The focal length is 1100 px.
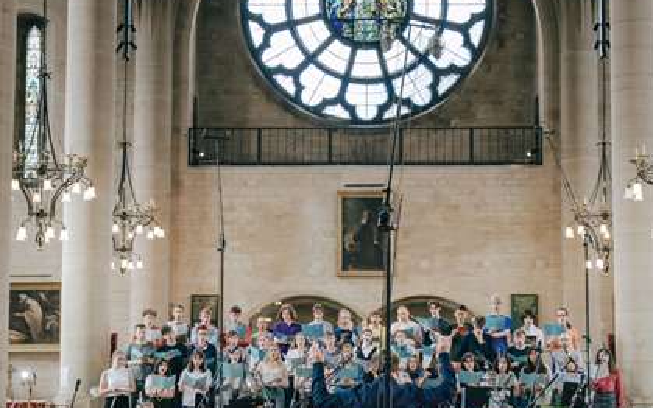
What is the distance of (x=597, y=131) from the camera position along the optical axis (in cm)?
2271

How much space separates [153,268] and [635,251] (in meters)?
10.5

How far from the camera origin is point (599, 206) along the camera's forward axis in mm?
22115

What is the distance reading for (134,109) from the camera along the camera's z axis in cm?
2378

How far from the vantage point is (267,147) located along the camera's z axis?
25596mm

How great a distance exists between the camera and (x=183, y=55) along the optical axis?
24640 mm

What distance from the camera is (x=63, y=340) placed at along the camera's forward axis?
1716 cm

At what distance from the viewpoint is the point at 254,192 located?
2394 centimetres

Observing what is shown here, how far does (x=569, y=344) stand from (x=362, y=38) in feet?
44.8

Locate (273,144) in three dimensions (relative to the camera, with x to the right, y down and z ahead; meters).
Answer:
(-1.22, -1.39, 25.59)

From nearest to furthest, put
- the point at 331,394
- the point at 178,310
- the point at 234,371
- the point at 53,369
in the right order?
the point at 331,394 < the point at 234,371 < the point at 178,310 < the point at 53,369

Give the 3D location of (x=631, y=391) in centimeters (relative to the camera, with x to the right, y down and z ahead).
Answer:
(465, 285, 1639)

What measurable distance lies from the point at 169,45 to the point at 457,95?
6612 millimetres

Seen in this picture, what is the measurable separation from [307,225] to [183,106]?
387 centimetres

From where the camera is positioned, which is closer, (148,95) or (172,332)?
(172,332)

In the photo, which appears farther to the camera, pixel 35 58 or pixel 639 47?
pixel 35 58

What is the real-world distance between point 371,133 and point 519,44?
13.2 feet

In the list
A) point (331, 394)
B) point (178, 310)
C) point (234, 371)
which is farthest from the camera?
point (178, 310)

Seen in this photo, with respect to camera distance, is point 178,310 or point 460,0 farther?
point 460,0

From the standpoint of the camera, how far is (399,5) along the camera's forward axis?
2628cm

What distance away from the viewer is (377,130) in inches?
994

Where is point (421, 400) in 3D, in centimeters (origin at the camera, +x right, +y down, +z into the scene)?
(71, 148, 816)

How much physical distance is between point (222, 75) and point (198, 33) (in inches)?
45.5
